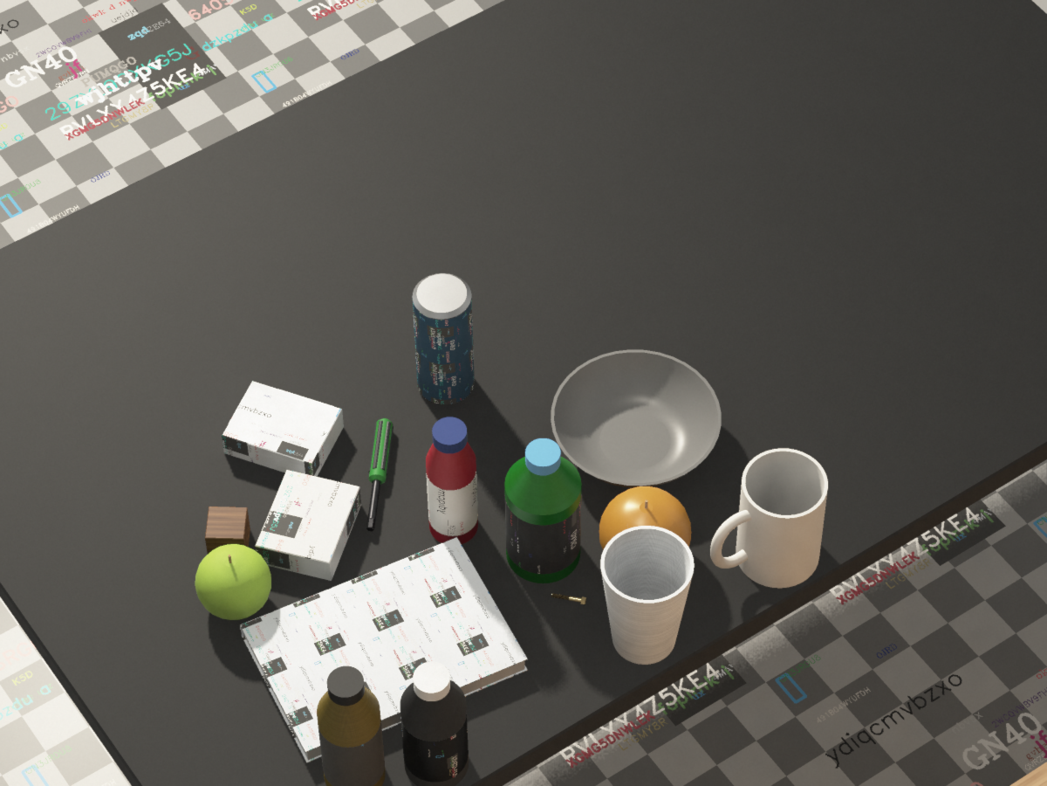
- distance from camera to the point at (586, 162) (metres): 2.98
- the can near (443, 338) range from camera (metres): 2.72
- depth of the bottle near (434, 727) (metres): 2.47
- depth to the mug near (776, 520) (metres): 2.59
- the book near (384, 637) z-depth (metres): 2.62
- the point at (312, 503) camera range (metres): 2.70
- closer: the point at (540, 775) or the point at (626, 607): point at (626, 607)
